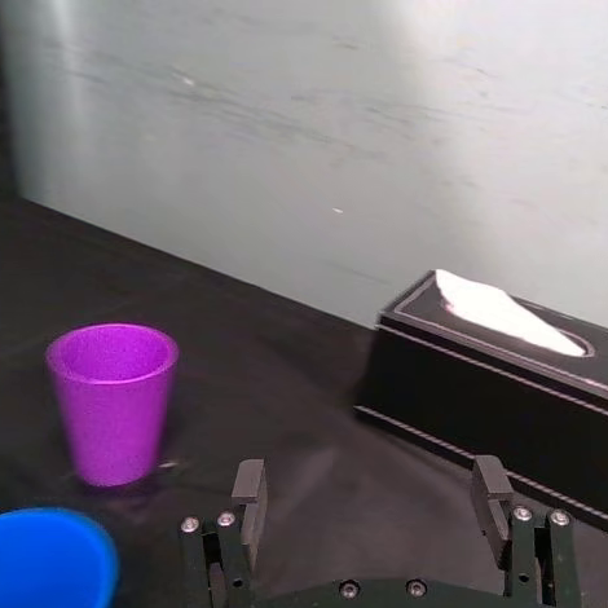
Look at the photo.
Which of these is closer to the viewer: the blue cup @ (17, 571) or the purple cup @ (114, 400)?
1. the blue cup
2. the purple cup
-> 1.
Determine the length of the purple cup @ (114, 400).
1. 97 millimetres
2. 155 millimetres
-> 1.
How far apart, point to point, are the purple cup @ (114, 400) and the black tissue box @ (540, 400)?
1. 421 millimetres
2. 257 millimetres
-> 2.
